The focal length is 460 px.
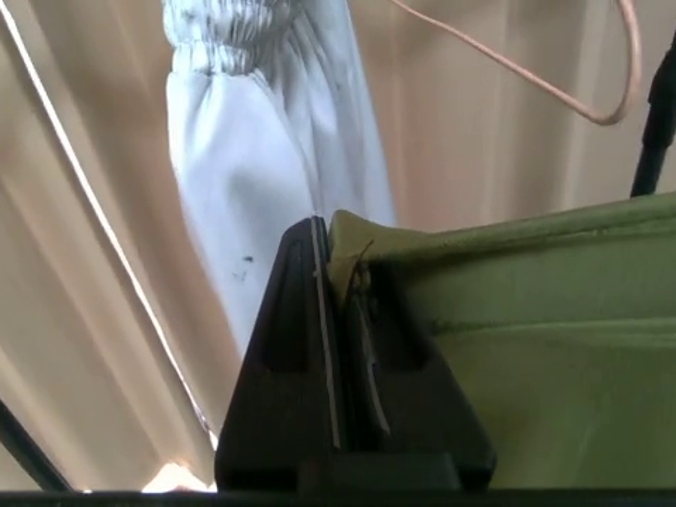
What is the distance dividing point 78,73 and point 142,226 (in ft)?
0.65

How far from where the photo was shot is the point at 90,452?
2.576ft

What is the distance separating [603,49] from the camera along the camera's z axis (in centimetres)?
66.5

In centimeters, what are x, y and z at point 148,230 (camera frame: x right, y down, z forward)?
(-25.5, -3.1, 58.9)

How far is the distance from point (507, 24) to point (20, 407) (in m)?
0.91

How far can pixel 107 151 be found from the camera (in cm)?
52.0

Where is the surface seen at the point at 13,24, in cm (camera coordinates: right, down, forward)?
(-33.0, -23.4, 42.6)

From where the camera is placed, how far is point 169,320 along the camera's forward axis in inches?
26.61

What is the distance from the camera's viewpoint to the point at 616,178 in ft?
2.60

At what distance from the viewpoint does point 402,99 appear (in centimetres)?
62.6

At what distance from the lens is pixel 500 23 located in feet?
1.98

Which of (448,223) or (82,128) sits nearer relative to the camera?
(82,128)

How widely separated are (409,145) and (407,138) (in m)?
0.01

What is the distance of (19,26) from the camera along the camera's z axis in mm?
429

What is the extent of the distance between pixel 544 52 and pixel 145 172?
1.825 ft

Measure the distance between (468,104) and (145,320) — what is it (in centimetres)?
56.4

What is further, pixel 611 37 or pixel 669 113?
pixel 611 37

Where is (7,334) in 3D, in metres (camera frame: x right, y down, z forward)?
(-0.481, 0.119, 0.612)

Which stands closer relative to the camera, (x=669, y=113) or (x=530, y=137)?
(x=669, y=113)

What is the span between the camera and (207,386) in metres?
0.77

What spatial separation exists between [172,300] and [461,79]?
1.689 feet
